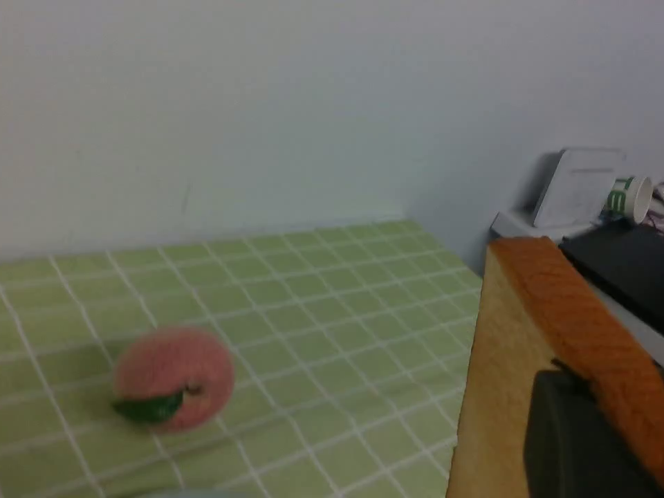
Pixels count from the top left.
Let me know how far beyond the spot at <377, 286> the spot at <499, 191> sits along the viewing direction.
Compared with the spot at <377, 286>, the spot at <499, 191> is farther from the lens by 8.9 in.
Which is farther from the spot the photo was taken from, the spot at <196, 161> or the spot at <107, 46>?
Of the spot at <196, 161> and the spot at <107, 46>, the one farther from the camera is the spot at <196, 161>.
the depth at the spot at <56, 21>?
The spot at <56, 21> lies at roughly 18.4 in from the camera.
